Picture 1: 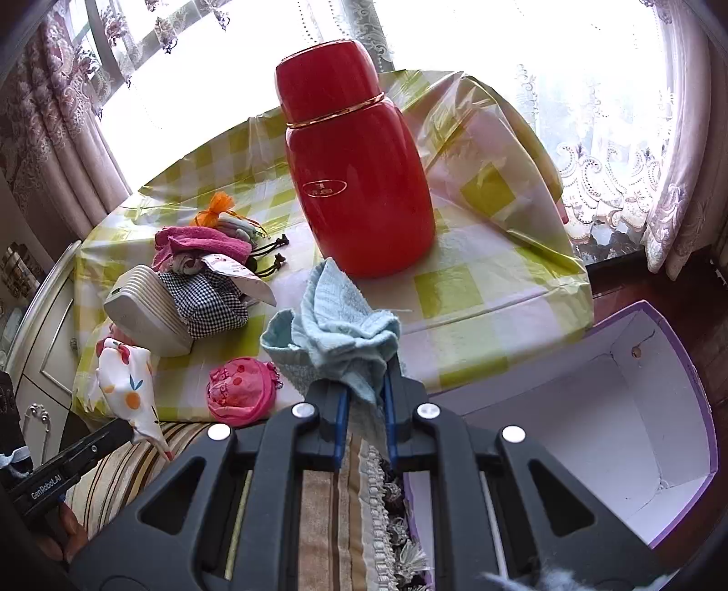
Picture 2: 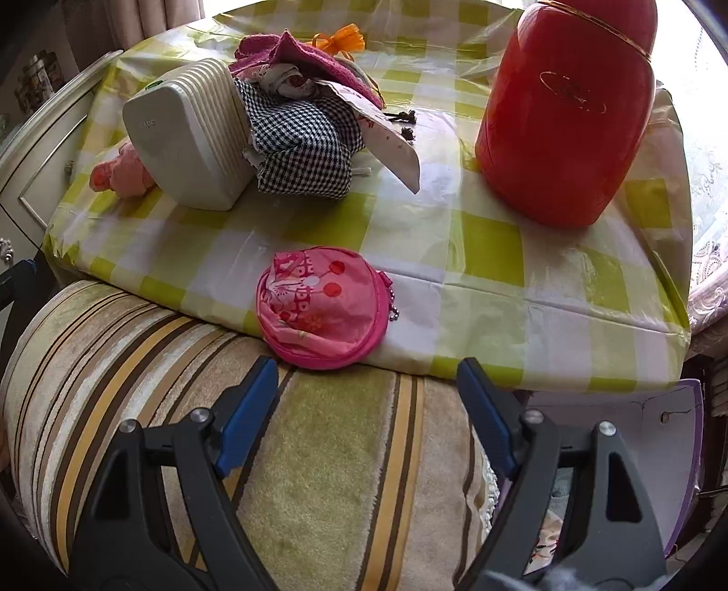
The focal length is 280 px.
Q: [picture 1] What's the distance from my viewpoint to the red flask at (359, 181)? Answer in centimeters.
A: 22.3 cm
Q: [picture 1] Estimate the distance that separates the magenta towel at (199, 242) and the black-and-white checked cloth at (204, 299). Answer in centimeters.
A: 7.9 cm
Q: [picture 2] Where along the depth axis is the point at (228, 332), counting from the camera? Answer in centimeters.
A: 16.2 cm
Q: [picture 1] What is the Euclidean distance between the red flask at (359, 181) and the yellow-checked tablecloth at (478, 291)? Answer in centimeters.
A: 14.8 cm
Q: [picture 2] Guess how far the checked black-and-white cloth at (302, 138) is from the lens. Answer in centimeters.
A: 13.6 cm
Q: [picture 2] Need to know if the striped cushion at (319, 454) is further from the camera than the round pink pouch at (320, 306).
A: No
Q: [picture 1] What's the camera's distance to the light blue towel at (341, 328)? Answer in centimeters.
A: 11.0 cm
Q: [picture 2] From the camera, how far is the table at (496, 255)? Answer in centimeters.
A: 18.1 cm
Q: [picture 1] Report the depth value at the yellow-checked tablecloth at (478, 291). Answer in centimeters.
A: 25.2 cm
